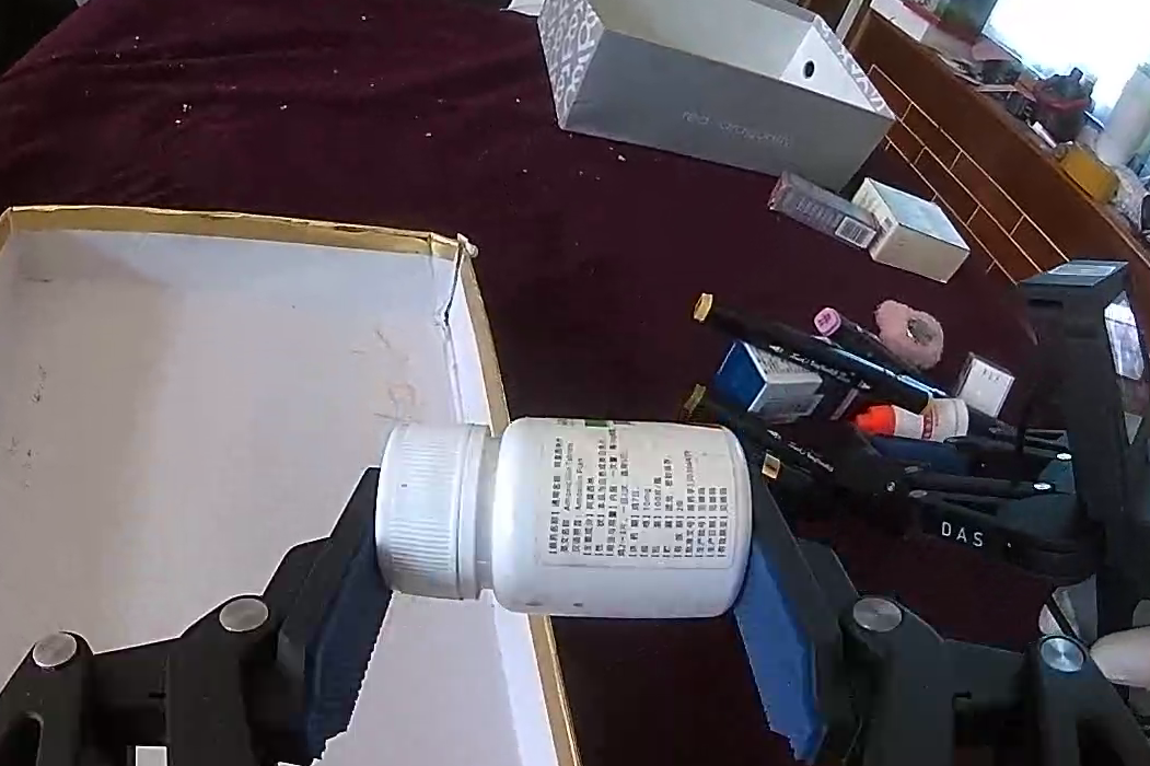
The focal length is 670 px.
Q1. How wide is the white bottle near <560, 514>, for grasping purposes?
A1. 29 mm

Q2. How far off is the white bottle near <560, 514> from whoever took this picture?
A2. 92 mm

Q3. Checking: how far is the small white box near <919, 239> from my camera right now?
A3. 511 mm

